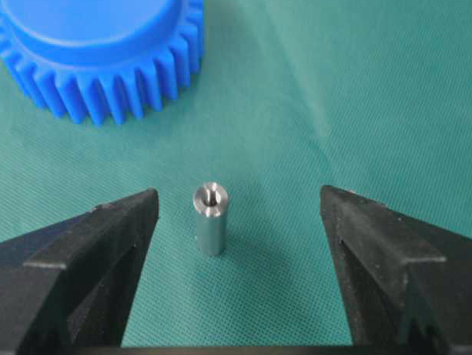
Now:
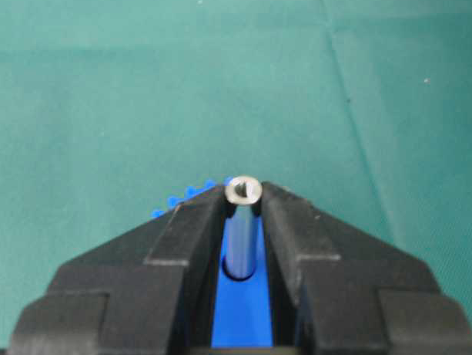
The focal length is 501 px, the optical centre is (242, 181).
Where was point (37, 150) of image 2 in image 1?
out of view
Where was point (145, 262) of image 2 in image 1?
on the gripper
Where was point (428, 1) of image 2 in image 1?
out of view
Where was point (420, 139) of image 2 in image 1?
out of view
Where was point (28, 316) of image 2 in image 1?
out of view
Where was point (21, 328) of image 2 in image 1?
out of view
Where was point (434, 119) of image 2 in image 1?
out of view
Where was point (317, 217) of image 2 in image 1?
on the gripper
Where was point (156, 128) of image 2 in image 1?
out of view
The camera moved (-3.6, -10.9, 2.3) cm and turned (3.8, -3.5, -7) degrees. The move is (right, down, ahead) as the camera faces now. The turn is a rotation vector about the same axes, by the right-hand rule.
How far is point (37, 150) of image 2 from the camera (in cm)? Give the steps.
Same point in image 1: out of view, so can't triangulate
Depth by eye ≈ 25.1 cm
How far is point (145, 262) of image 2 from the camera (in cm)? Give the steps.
Same point in image 1: it moves with the camera, so can't triangulate
Depth by eye ≈ 8.8 cm
